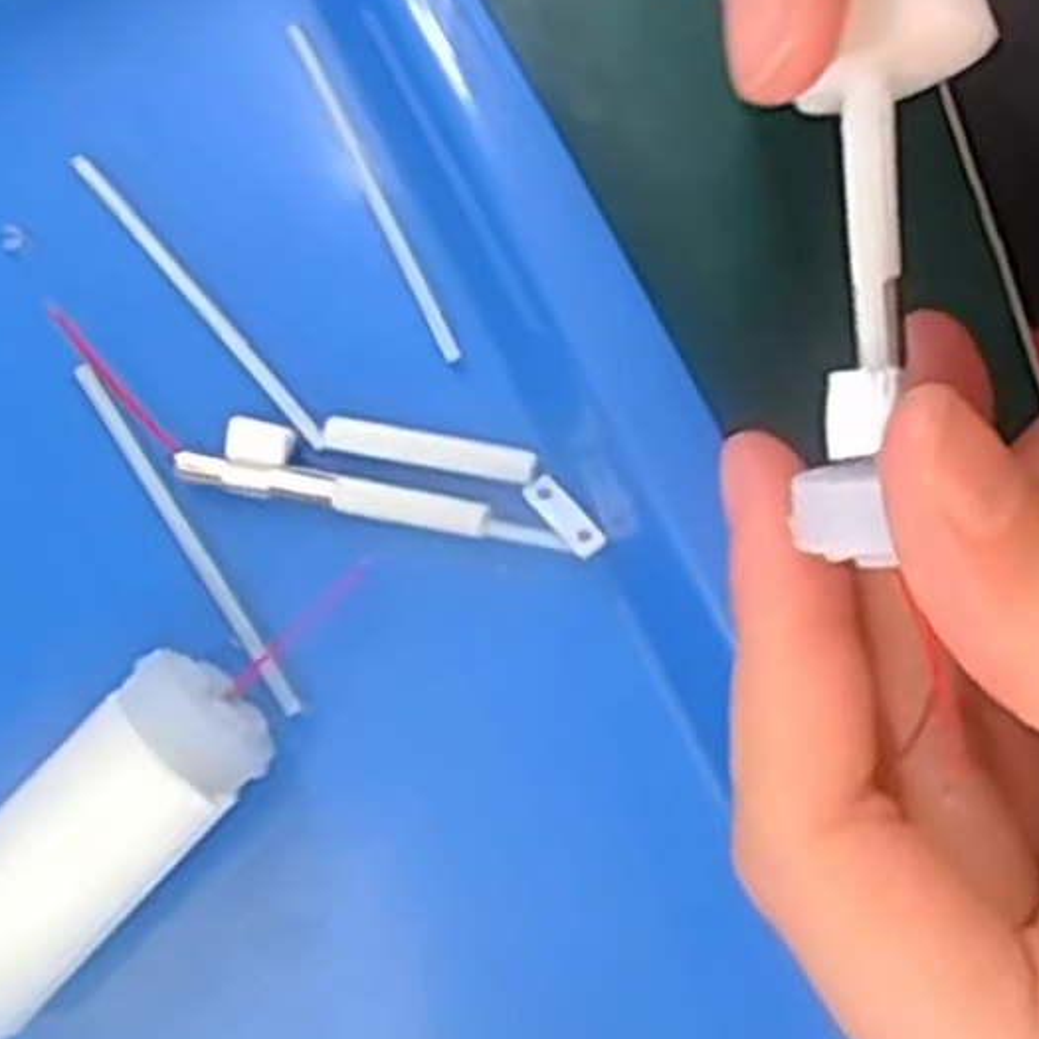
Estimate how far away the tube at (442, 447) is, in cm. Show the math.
Edges: (321, 433), (539, 471)
Actual size: about 3.2 cm
Size in pixels = sqrt((539 - 321)^2 + (471 - 433)^2) = 221 px
Focal length: about 1530 px
Distance from the camera = focal length * actual size / size in pixels = 1530 * 3.2 / 221 = 22.2 cm
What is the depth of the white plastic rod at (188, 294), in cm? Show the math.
Edges: (75, 155), (319, 442)
Actual size: about 5.6 cm
Size in pixels = sqrt((319 - 75)^2 + (442 - 155)^2) = 377 px
Distance from the camera = focal length * actual size / size in pixels = 1530 * 5.6 / 377 = 22.7 cm
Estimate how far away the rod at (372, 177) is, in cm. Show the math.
Edges: (295, 25), (456, 365)
Actual size: about 5.7 cm
Size in pixels = sqrt((456 - 295)^2 + (365 - 25)^2) = 376 px
Distance from the camera = focal length * actual size / size in pixels = 1530 * 5.7 / 376 = 23.2 cm
